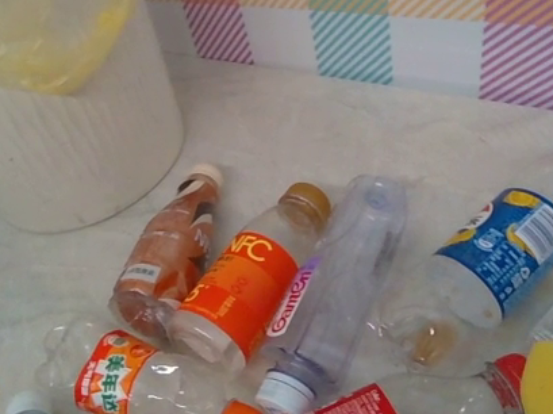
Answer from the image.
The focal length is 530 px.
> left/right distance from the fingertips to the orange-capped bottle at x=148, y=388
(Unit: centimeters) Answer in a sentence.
To line the gripper up with the orange-capped bottle at x=148, y=388, it needs to move 6.1cm left.
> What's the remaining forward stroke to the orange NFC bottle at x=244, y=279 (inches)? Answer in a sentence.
The axial distance from the jaws to the orange NFC bottle at x=244, y=279 is 8.5in.
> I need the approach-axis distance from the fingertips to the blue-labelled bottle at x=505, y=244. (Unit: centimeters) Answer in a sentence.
Projected onto the approach axis, the distance from the fingertips to the blue-labelled bottle at x=505, y=244 comes to 20.4cm.
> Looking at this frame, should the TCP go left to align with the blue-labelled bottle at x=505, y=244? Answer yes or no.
No.
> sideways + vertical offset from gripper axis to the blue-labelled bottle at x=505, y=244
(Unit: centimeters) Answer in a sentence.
To center the blue-labelled bottle at x=505, y=244 on the tool axis, the gripper moves 15.5cm right and 11.0cm down.
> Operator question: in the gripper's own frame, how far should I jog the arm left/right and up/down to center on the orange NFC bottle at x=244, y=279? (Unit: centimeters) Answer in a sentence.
The in-plane displacement from the gripper axis to the orange NFC bottle at x=244, y=279 amounts to 0.5cm left and 14.5cm down.
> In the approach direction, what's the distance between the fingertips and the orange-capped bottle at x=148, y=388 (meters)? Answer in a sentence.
The orange-capped bottle at x=148, y=388 lies ahead of the gripper tips, along the gripper axis, by 0.157m.
